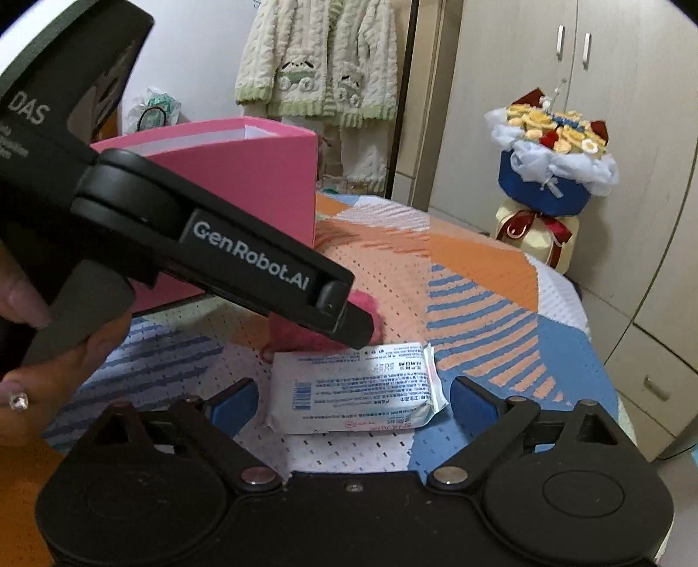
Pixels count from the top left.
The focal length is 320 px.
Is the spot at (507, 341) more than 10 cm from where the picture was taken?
Yes
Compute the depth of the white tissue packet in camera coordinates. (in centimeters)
14.9
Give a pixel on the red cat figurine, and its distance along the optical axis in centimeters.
No red cat figurine visible
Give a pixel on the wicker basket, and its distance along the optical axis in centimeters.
Wicker basket not found
